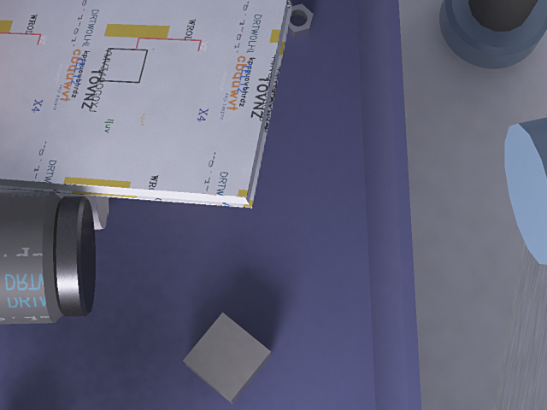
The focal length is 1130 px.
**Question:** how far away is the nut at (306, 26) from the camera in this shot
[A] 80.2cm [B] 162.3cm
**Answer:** A

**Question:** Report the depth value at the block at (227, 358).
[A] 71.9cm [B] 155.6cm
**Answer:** A

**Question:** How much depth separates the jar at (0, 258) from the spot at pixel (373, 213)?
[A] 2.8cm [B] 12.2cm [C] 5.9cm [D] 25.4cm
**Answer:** B

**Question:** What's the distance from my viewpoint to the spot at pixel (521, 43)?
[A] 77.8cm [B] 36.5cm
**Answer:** A

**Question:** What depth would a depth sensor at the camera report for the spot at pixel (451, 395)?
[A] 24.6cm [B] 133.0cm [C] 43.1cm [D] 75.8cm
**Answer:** D

